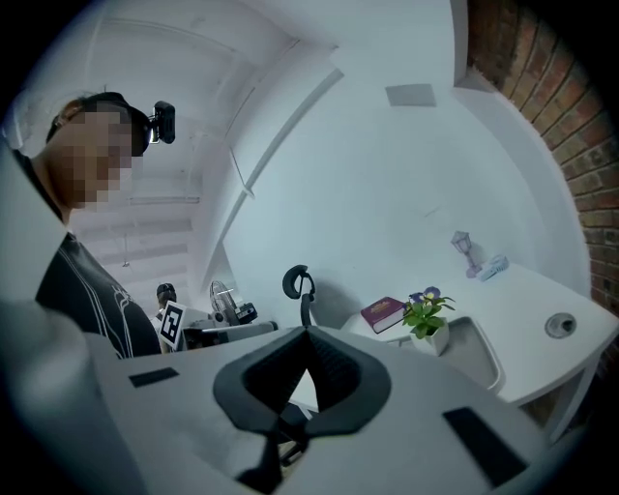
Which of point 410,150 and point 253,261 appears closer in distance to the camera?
point 410,150

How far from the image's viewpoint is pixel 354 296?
791 millimetres

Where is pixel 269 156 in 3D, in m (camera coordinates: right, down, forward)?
(-0.341, -0.772, 1.077)

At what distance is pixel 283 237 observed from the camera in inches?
42.64

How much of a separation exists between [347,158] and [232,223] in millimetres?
1435

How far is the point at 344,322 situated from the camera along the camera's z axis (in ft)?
2.78

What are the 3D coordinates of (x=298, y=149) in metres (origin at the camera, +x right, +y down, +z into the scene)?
(-0.083, -0.692, 0.902)

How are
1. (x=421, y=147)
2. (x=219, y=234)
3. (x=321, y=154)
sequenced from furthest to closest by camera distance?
(x=219, y=234) → (x=321, y=154) → (x=421, y=147)

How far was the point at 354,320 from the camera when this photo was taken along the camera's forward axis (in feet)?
2.29

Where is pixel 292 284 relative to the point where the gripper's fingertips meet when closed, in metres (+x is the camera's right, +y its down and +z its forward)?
(-0.074, 0.111, 0.547)

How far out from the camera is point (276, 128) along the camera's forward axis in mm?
937

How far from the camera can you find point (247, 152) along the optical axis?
3.947ft

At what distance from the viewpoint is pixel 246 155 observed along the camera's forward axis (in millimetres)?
1215

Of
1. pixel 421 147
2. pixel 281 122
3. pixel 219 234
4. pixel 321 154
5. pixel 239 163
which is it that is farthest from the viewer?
pixel 219 234

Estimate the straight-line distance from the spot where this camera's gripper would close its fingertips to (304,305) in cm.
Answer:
48.1

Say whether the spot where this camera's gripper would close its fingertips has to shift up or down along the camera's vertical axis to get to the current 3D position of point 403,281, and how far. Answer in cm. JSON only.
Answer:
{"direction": "down", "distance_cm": 10.5}

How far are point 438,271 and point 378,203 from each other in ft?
1.37

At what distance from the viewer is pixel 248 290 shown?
61.03 inches

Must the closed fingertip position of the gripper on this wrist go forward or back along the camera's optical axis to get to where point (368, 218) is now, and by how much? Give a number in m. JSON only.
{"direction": "forward", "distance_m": 0.589}

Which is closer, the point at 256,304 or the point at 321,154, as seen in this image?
the point at 321,154

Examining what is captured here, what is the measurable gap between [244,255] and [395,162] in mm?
1520

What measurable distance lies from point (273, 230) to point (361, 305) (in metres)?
0.83

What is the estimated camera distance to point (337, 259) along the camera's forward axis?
2.733ft

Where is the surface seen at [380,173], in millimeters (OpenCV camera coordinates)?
(342, -367, 628)

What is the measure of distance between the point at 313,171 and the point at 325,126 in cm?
30.9

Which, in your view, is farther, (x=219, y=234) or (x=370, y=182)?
(x=219, y=234)

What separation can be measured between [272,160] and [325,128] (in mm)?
515
